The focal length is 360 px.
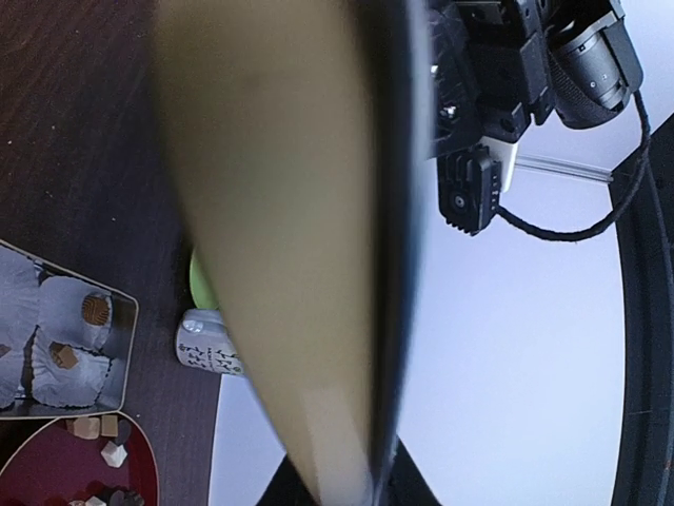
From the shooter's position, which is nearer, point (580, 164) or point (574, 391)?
point (574, 391)

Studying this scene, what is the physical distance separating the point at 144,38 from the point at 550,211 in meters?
0.891

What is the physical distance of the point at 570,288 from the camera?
2.413 ft

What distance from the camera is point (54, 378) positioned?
0.228 metres

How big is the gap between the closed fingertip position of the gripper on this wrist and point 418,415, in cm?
65.5

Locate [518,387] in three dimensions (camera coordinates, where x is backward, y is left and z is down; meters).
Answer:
(-0.671, -0.382, 0.296)

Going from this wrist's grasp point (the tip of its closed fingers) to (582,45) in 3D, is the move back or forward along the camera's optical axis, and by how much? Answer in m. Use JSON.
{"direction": "forward", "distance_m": 0.053}

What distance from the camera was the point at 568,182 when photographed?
810 mm

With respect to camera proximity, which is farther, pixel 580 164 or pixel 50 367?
pixel 580 164

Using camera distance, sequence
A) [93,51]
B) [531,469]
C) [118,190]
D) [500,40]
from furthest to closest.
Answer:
[531,469], [118,190], [93,51], [500,40]

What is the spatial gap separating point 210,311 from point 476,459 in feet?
1.979

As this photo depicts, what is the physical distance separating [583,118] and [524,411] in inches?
27.09

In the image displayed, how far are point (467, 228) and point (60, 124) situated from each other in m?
0.335

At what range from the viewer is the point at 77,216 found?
0.888 ft

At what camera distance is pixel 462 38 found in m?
0.114

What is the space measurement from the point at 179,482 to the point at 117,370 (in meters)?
0.322

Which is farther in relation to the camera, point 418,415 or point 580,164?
point 580,164

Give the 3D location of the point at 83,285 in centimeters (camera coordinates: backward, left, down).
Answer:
(-27.6, 24.4, 3.3)

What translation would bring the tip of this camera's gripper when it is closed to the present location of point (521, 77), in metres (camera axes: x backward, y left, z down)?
(-0.021, -0.066, -0.120)

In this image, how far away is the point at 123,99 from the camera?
1.016ft

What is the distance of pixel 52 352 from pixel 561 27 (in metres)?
0.437

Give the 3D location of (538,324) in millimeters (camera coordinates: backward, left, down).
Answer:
(-713, -443, 166)

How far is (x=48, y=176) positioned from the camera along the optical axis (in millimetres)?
228

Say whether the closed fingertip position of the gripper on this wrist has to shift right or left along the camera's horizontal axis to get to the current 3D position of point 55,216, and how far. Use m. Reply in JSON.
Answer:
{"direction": "left", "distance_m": 0.252}

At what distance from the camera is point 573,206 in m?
0.789

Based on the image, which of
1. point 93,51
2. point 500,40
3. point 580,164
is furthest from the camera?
point 580,164

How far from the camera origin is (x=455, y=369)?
0.691m
